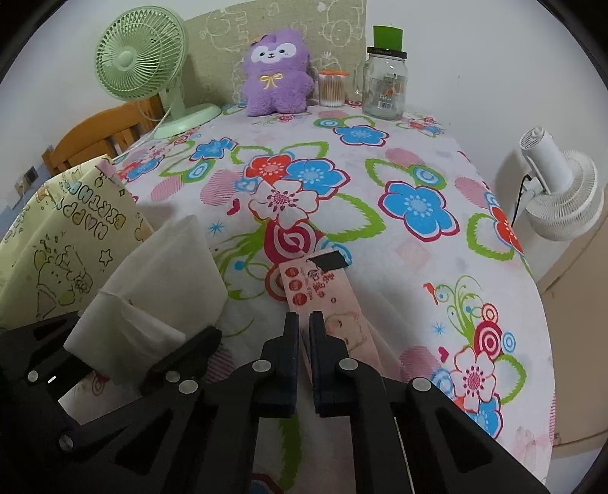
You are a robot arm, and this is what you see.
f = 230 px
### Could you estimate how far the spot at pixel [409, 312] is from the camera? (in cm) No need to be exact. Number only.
14

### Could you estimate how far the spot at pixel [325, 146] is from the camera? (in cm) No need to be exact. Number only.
28

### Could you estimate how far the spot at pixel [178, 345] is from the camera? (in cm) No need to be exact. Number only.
10

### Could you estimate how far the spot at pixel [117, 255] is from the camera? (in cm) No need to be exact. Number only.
14

